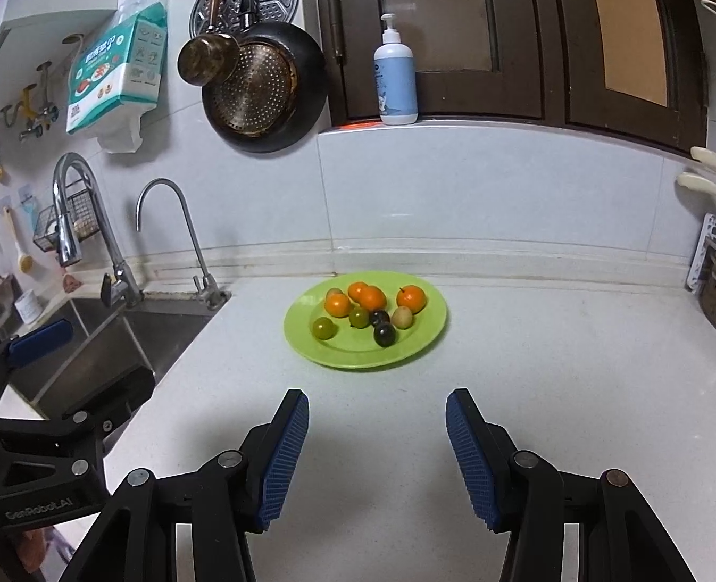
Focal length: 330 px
Q: Can you tell me whether the point at (138,384) or the point at (449,232) is closer to the camera?
A: point at (138,384)
Q: Is it the point at (409,463) or the point at (308,47) that's closer to the camera?
A: point at (409,463)
Q: The point at (161,284) is how far from the camera? [cm] A rough figure will do. Digits only.
A: 67
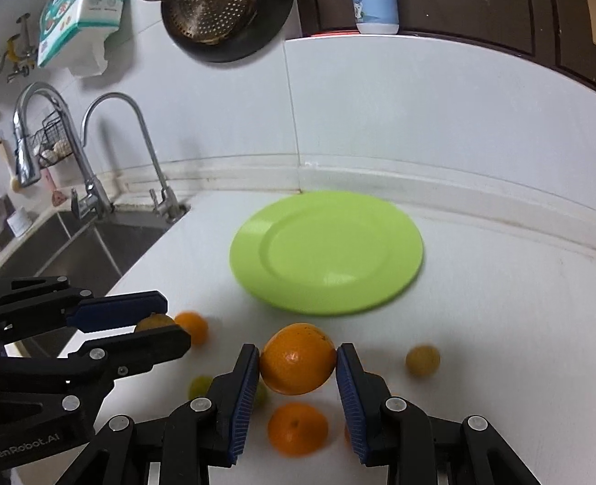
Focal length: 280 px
Q: Can you tell me whether the point at (478,143) or the point at (505,275) is closer to the camera?
A: point at (505,275)
Q: Is it the point at (374,436) or the point at (378,144) that's closer to the camera?
A: point at (374,436)
Q: The point at (212,282) is how far from the camera? [cm] A rough figure will do. Digits only.
A: 31
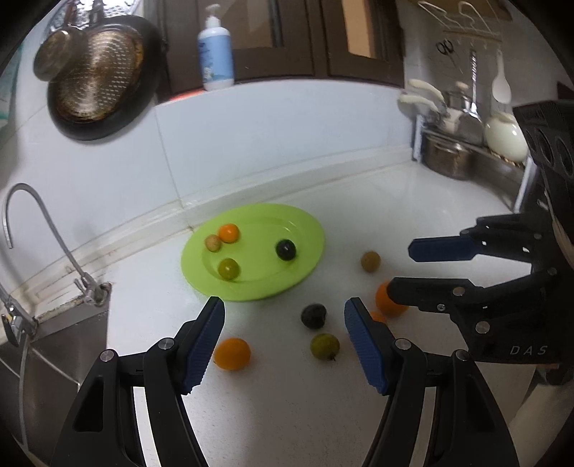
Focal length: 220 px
Q: Can you tell me whether the point at (254,279) or the point at (435,129) is closer to the camera?
A: point at (254,279)
Q: Is it the point at (382,93) or the point at (164,140) that's closer to the camera?
A: point at (164,140)
Q: The point at (329,348) is how far from the camera? [cm] A rough figure will do. Digits only.
A: 18
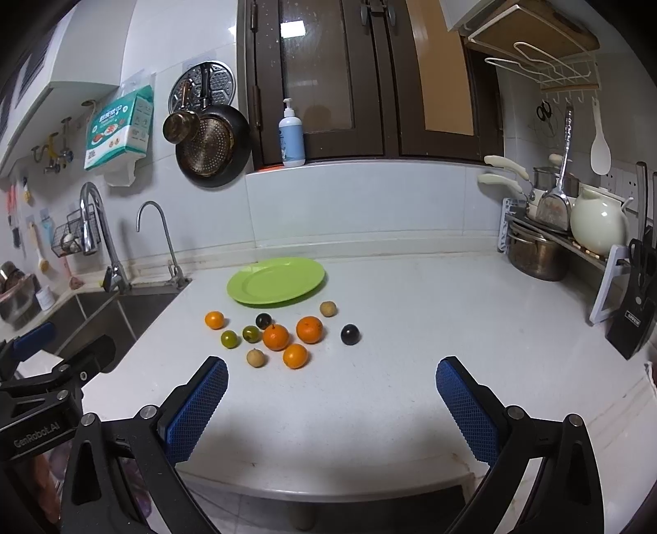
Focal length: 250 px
Q: Can you tell me whether the point at (517,333) or the point at (484,150) is closer to the camera?
A: point at (517,333)
Q: Is it the point at (419,370) or the point at (311,257) that's closer to the camera?
A: point at (419,370)
Q: The point at (393,229) is how far from the camera? [cm] A rough figure will do. Digits only.
A: 65
